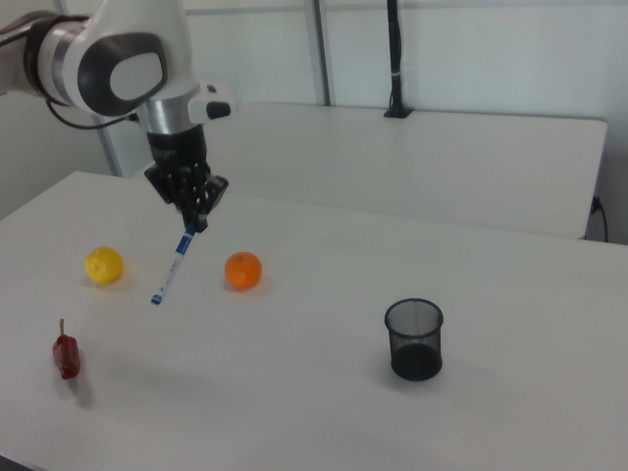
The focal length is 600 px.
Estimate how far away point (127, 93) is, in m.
0.671
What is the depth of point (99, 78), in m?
0.646
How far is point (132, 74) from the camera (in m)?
0.668
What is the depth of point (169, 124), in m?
0.766
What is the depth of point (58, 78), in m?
0.663
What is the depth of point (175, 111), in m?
0.758
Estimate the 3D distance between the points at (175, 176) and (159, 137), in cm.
7.6
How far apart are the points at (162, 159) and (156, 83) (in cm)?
13.5
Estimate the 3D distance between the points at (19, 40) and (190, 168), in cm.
25.8
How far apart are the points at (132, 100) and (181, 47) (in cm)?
9.9
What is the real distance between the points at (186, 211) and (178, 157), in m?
0.119
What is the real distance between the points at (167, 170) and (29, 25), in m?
0.251
